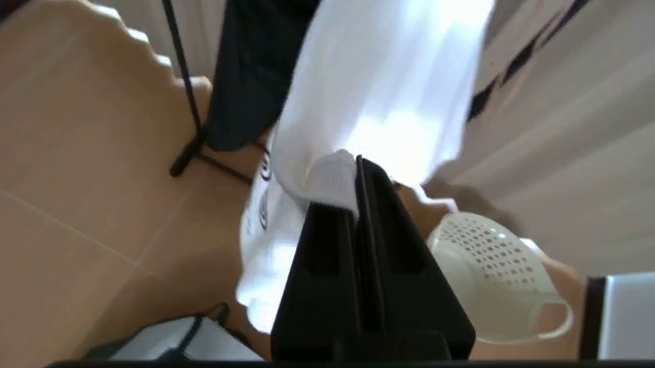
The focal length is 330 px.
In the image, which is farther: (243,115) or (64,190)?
(64,190)

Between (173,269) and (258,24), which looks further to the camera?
(173,269)

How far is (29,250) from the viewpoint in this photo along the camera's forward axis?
3.677ft

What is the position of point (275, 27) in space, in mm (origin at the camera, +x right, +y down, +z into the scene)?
(-76, -229, 488)

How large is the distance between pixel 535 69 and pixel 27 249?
5.343 ft

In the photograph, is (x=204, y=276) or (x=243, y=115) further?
(x=204, y=276)

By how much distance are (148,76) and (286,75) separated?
1.132 meters

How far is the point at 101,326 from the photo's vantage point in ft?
3.544

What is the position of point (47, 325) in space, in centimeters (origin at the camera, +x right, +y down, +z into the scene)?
(-89.0, 45.1, 105.4)

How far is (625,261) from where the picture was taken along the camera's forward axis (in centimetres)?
123.7

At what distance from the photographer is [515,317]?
43.16 inches

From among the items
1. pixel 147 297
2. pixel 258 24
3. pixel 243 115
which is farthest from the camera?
pixel 147 297

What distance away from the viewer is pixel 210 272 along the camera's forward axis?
1206 mm

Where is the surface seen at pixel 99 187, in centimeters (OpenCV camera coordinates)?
(-85.5, 1.3, 124.4)

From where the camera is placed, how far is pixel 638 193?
3.083 ft

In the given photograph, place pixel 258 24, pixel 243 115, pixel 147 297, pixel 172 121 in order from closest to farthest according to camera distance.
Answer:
pixel 258 24, pixel 243 115, pixel 147 297, pixel 172 121

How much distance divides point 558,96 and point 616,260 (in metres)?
0.861

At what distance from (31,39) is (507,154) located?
1.966 m

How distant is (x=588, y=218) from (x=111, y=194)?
1.703 m

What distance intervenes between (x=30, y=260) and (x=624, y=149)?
1.801 meters

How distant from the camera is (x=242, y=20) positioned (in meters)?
0.475

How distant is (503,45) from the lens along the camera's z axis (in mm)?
756

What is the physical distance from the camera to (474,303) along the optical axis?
4.165ft
